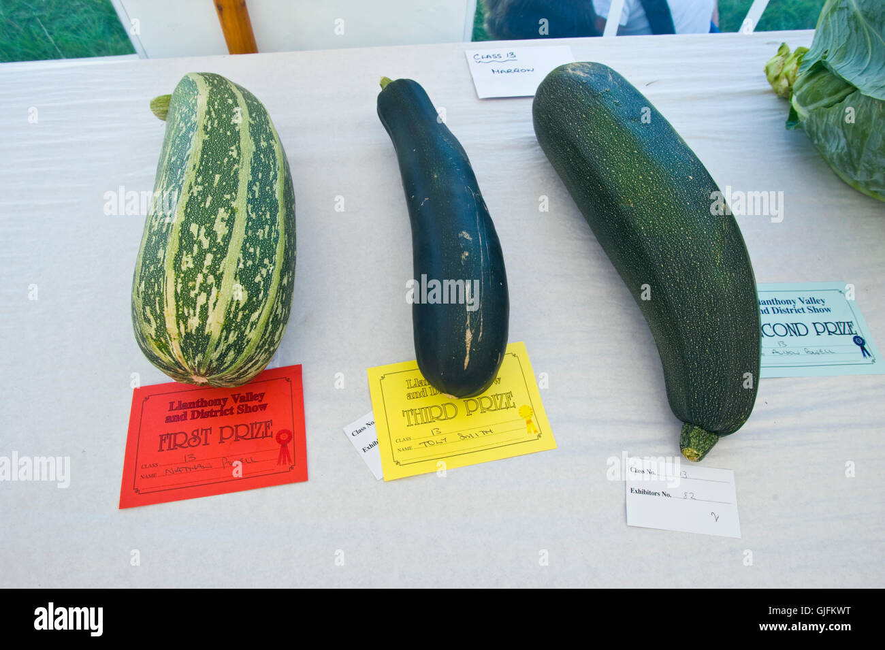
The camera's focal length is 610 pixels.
What's the dark green zucchini located at (660, 243)'s width, in m?
Answer: 0.103
Before I go further, how long is the red first prize card located at (213, 437), in m?
Answer: 0.145
What size is the yellow third prize card located at (457, 419) along its longest edge, in m?
Answer: 0.137
Let me know the length of the white exhibitor card located at (681, 497). Measure in m.
Answer: 0.089
